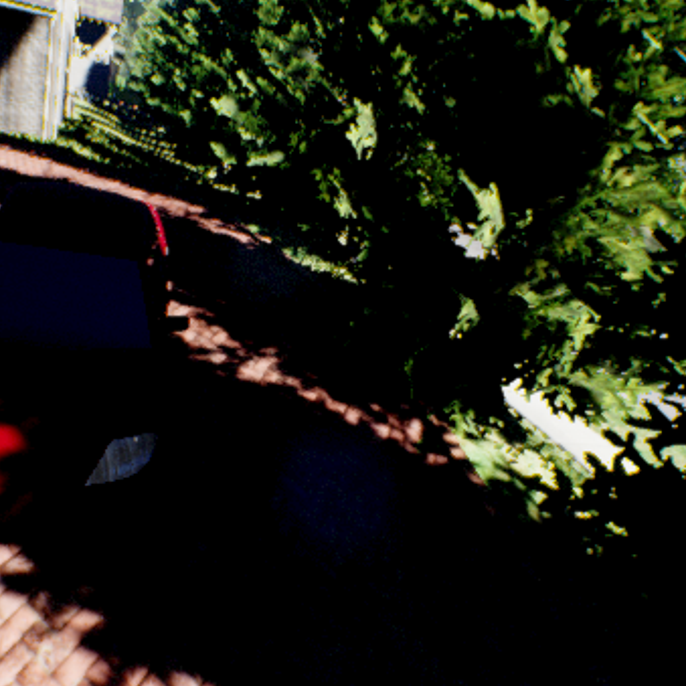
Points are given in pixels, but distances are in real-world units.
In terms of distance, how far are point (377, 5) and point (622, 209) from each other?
21.7 feet

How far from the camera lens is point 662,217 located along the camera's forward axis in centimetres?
740

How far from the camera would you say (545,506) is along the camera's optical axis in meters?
5.05

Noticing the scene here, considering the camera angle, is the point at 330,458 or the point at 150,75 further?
the point at 150,75

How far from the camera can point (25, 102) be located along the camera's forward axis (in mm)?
18270

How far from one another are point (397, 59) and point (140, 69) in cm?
6837

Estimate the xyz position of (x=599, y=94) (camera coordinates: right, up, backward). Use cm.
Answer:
(268, 261, -706)

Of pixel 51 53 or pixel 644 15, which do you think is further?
pixel 51 53

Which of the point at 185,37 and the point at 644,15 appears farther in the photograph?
the point at 185,37

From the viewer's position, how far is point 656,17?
21.4 feet

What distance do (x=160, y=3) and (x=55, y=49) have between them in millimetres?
58459

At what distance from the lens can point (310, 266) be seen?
38.2ft

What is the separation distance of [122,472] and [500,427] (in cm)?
518

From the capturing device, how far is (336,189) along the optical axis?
11.9 meters

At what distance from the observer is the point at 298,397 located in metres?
7.45

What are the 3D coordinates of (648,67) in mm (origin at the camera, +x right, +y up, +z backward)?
(3066, 2780, -6834)

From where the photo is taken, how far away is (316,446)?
22.1ft

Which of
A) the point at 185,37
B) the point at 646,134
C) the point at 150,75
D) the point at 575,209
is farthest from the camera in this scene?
the point at 150,75

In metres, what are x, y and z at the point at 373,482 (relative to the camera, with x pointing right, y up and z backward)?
(0.28, -1.40, -6.48)

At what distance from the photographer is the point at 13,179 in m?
11.4

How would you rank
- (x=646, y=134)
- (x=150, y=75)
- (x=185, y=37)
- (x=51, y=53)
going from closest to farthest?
(x=646, y=134), (x=51, y=53), (x=185, y=37), (x=150, y=75)

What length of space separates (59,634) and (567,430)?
28.3 feet

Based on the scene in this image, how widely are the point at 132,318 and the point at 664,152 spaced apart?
21.3ft
